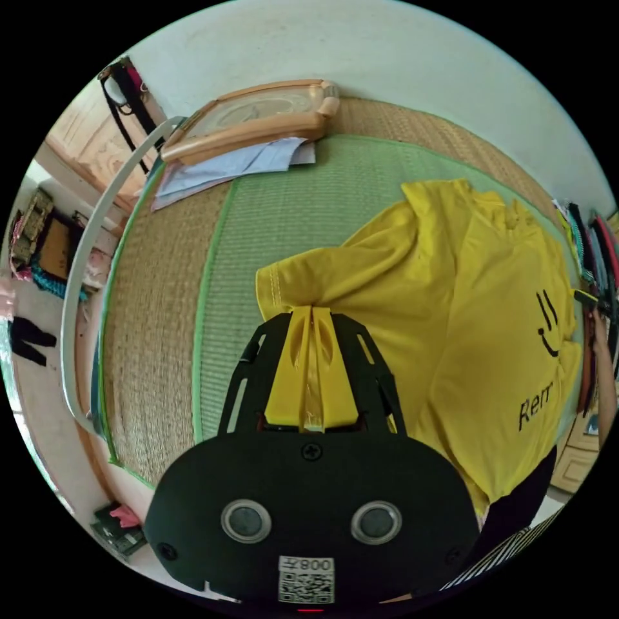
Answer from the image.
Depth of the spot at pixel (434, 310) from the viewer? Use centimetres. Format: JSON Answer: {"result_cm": 16.8}
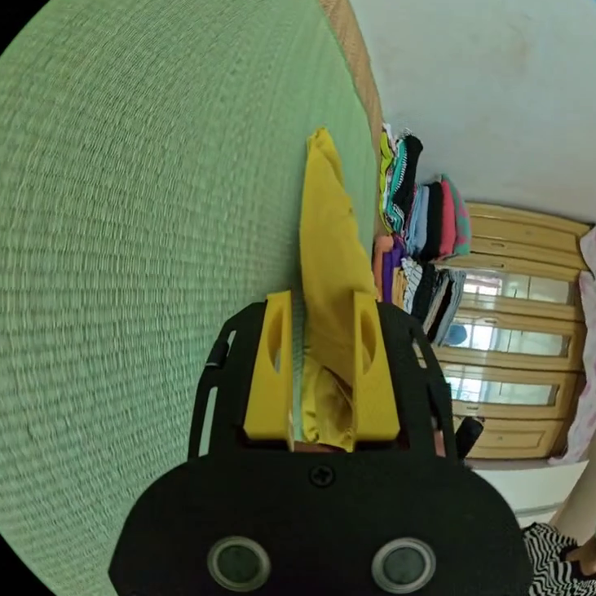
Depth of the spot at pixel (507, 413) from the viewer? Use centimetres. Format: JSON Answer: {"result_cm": 93.0}
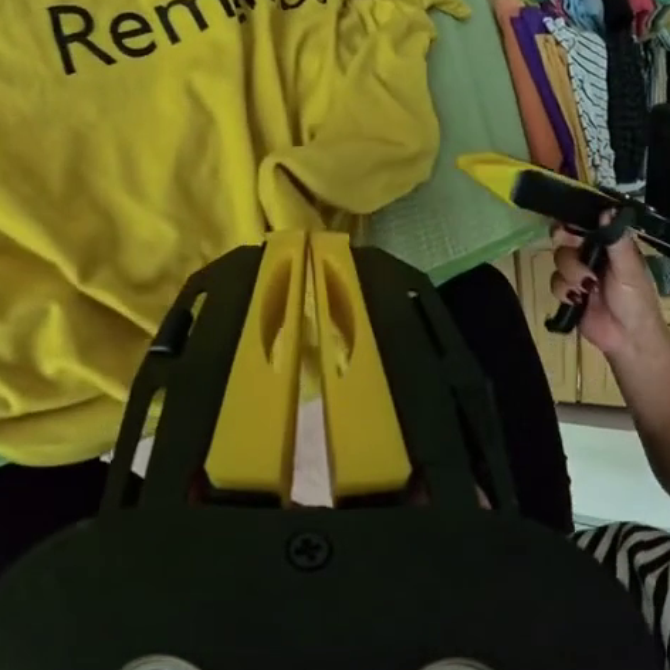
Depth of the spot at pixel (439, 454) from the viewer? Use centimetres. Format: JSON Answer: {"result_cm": 7.1}
